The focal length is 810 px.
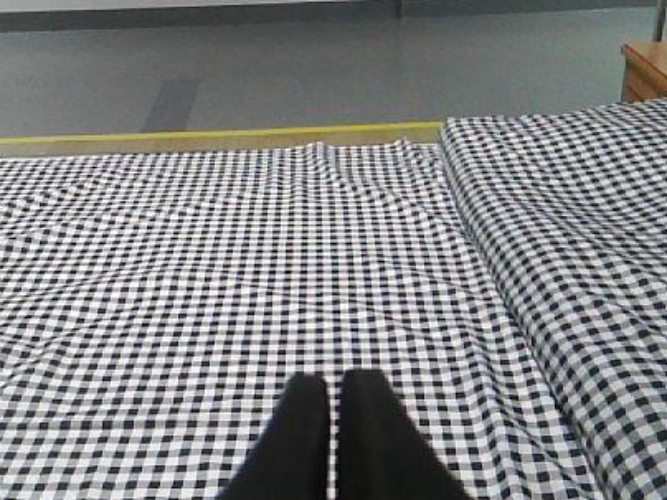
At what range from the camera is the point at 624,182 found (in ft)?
3.73

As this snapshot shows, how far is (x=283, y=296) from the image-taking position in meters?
1.03

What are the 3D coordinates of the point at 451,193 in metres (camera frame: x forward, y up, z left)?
(1.270, 0.087, -0.184)

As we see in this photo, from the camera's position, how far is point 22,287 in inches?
42.31

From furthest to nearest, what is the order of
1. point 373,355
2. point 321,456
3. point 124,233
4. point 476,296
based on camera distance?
1. point 124,233
2. point 476,296
3. point 373,355
4. point 321,456

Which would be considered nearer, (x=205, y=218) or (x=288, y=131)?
(x=205, y=218)

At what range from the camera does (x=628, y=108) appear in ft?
4.50

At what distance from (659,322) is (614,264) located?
0.10 meters

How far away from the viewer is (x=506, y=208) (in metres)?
1.10

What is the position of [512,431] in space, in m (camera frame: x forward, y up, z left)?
(0.802, -0.176, -0.174)

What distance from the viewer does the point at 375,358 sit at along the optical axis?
90.6 cm

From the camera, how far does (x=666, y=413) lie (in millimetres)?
709

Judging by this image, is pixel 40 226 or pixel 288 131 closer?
pixel 40 226

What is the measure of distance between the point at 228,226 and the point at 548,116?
1.900 feet

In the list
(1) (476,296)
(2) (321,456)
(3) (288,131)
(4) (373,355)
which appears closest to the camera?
(2) (321,456)

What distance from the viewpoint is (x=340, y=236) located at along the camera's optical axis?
1.17 metres

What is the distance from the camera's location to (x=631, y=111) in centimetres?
135.8

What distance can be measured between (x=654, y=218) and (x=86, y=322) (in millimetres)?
719

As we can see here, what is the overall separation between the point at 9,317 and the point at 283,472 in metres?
1.00

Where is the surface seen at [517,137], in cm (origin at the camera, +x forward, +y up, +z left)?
(131.1, 18.1, -29.6)

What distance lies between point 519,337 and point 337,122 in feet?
7.79

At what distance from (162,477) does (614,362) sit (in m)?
0.43

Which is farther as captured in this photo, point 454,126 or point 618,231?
point 454,126
